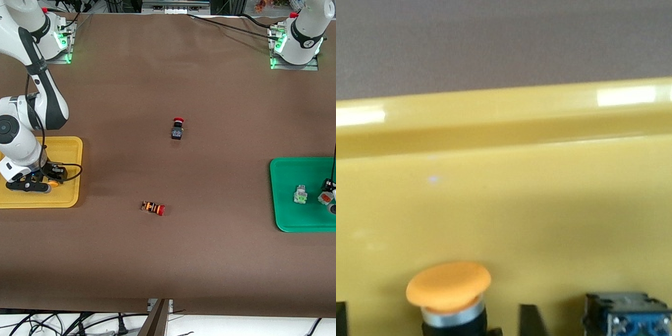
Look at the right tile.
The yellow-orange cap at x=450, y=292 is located 1.4 centimetres from the end effector's fingertips.
